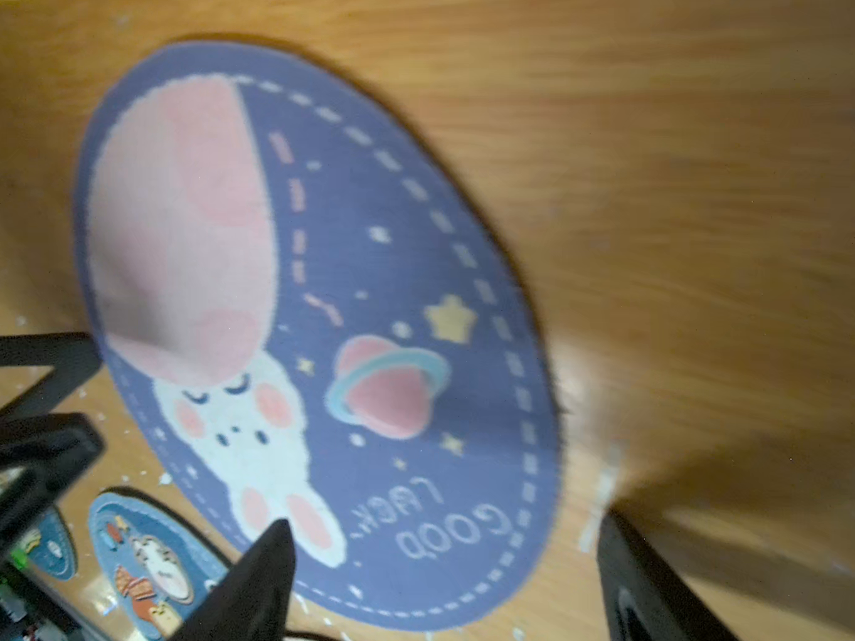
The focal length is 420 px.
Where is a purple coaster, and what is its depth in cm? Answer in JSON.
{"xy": [349, 319], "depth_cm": 10.6}
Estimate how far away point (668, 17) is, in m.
0.061
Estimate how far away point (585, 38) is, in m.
0.066
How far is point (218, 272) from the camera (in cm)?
12.1
